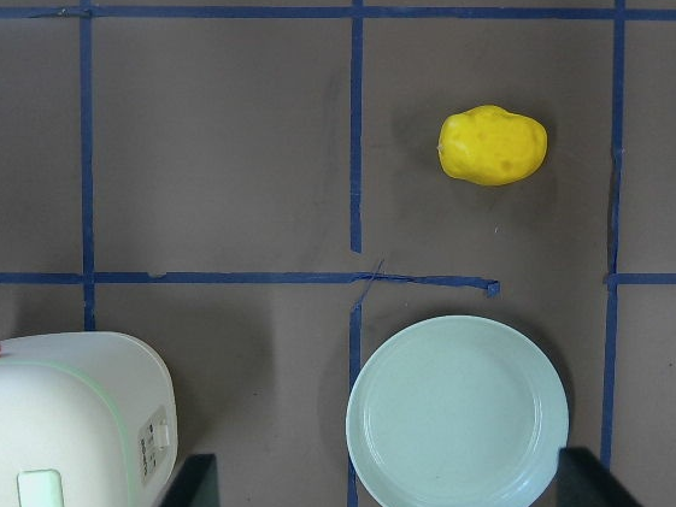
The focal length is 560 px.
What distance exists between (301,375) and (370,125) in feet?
0.785

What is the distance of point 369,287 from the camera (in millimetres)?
516

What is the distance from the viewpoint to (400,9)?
50.2 centimetres

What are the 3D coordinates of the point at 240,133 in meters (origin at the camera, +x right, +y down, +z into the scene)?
(-0.089, -0.110, 0.509)

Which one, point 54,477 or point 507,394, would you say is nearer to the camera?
point 54,477

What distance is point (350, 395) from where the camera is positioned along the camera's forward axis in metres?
0.496

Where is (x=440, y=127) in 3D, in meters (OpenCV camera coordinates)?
(0.093, -0.115, 0.507)

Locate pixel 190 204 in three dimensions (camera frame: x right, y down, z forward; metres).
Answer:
(-0.135, -0.045, 0.513)

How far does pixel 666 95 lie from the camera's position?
504 mm

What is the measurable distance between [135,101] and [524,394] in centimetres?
44.5

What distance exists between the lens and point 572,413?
52.1 centimetres

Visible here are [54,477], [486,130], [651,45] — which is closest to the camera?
[54,477]

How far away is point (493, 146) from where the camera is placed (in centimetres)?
45.3

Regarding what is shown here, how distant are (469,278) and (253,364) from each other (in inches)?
8.51

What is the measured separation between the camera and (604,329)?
1.694 feet

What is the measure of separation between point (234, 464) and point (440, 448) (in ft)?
0.637

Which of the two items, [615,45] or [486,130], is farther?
[615,45]

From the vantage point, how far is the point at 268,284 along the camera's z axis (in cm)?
51.7

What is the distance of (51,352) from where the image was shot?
39.4cm

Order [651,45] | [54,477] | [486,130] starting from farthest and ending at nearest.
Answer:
[651,45] → [486,130] → [54,477]

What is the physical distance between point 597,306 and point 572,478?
422 mm

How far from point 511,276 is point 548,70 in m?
0.191

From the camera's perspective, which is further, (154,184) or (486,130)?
(154,184)
